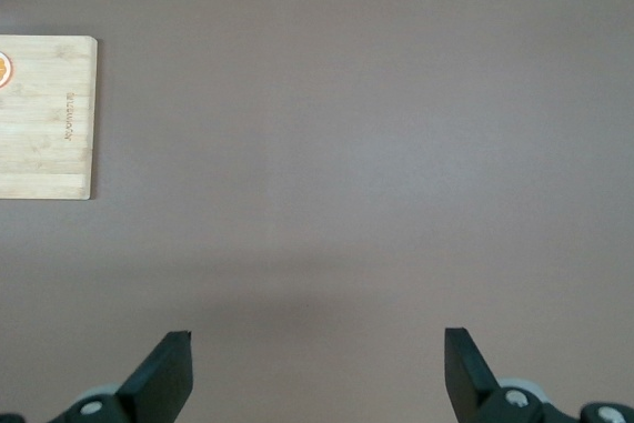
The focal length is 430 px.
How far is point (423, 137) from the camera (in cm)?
61.7
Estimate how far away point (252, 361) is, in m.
0.602
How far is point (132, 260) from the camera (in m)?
0.613
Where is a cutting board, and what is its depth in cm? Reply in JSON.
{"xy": [41, 77], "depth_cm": 61.7}
